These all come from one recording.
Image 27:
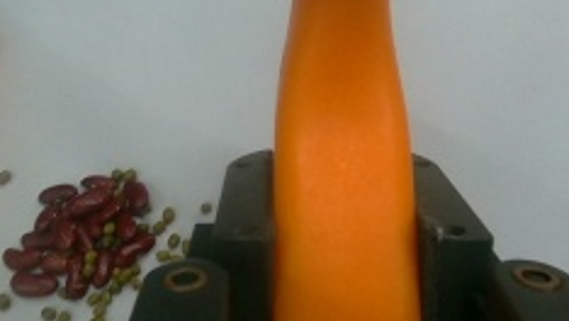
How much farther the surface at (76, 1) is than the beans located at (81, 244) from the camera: 5.4 cm.
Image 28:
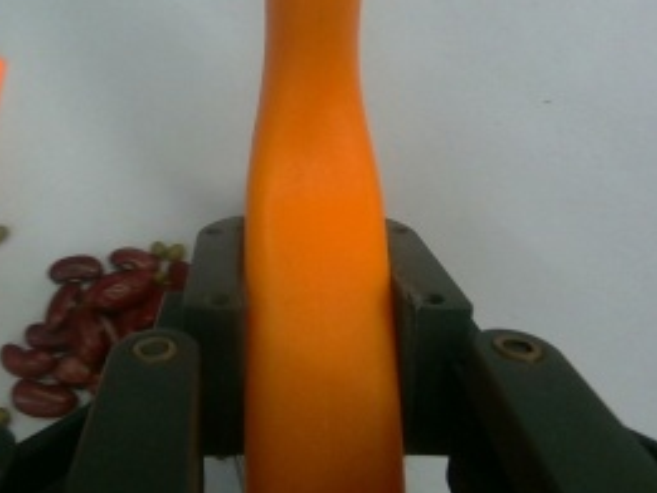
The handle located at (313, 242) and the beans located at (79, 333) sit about 8.0 cm from each other.
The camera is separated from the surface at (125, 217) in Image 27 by 19.0 cm.
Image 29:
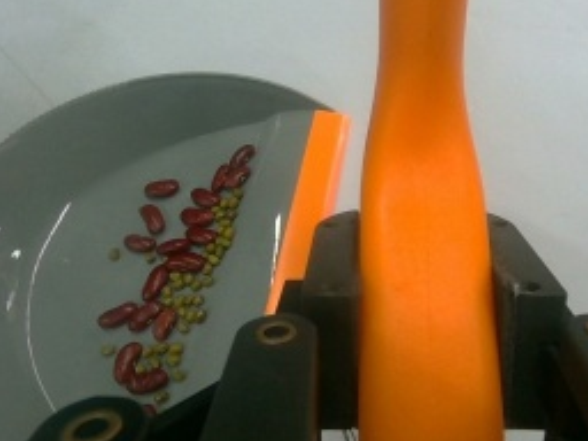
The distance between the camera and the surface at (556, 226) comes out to 18.5 cm.
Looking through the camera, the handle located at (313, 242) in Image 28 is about 8.6 cm away.
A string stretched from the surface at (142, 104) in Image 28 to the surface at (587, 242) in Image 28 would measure 13.5 cm.
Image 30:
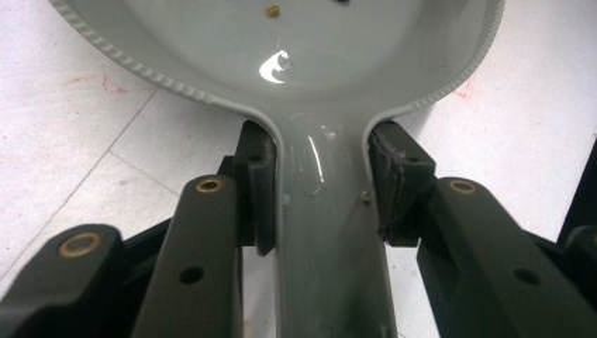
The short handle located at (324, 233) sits 8.9 cm from the camera.
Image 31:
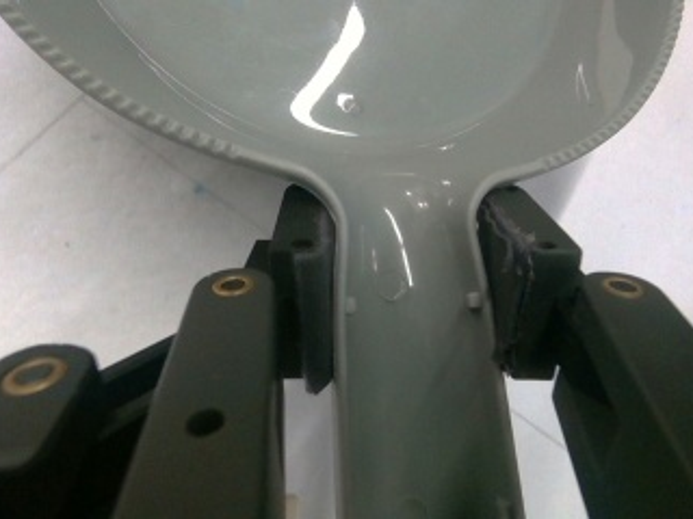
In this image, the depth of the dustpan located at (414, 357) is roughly 8.8 cm.
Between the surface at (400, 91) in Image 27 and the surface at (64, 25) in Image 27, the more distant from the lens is the surface at (64, 25) in Image 27.
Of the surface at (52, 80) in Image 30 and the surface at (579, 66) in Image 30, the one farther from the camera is the surface at (579, 66) in Image 30.
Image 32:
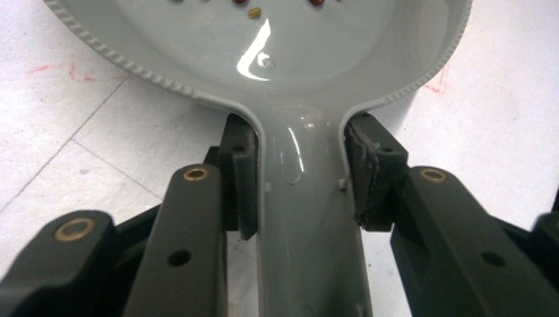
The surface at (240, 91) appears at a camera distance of 10.7 cm.
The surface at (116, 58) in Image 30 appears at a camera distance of 8.3 cm.
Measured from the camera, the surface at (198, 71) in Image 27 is 22.3 cm away.
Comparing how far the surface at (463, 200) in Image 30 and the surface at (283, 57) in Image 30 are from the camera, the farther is the surface at (283, 57) in Image 30.
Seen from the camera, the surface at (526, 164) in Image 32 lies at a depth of 14.8 cm.
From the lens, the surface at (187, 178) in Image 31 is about 13.7 cm away.
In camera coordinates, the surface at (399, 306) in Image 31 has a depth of 9.2 cm.
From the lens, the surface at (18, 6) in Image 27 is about 24.0 cm away.
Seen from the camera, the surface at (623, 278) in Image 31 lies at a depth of 8.0 cm.
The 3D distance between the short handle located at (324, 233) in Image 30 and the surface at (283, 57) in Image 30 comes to 7.4 cm.
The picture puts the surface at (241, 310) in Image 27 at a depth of 7.8 cm.
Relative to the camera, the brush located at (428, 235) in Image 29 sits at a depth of 8.4 cm.
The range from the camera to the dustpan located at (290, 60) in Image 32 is 11.8 cm.
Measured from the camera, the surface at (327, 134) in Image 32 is 9.6 cm away.
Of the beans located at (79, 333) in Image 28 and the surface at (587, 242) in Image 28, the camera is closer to the beans located at (79, 333) in Image 28.
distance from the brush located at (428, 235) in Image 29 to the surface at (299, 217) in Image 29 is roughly 13.1 cm
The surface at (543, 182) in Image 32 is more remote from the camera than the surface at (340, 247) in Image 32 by 6.5 cm.
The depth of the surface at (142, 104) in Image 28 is 15.5 cm.
